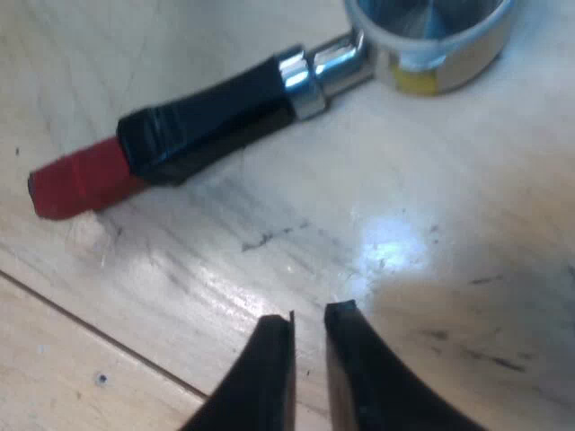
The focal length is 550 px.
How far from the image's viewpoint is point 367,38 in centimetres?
18.9

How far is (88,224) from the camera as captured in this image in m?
0.254

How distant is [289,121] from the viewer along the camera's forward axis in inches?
8.79

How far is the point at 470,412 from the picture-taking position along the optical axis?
0.692 ft

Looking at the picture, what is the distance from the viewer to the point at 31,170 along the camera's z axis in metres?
0.262

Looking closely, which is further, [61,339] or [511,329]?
[61,339]

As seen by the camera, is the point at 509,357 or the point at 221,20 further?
the point at 221,20

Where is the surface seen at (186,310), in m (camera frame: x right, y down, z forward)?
(-0.048, 0.037, 0.241)

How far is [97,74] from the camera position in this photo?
0.833 feet

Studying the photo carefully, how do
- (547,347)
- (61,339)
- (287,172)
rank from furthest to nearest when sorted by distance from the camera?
(61,339)
(287,172)
(547,347)

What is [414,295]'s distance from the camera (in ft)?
0.711

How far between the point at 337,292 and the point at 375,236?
28mm

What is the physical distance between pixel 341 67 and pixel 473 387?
0.131m

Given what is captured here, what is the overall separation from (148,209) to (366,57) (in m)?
0.116

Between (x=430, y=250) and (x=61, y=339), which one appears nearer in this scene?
(x=430, y=250)

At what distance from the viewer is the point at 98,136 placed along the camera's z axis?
0.253 meters

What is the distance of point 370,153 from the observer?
0.728 ft

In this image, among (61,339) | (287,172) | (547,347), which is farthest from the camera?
(61,339)

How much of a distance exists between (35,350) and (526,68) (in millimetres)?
244

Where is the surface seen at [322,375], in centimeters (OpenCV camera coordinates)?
(1.1, 6.2, 22.5)

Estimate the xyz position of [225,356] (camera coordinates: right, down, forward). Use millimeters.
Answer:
(-30, 56, 236)

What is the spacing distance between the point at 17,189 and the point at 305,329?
0.153 metres

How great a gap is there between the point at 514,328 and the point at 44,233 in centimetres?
20.9
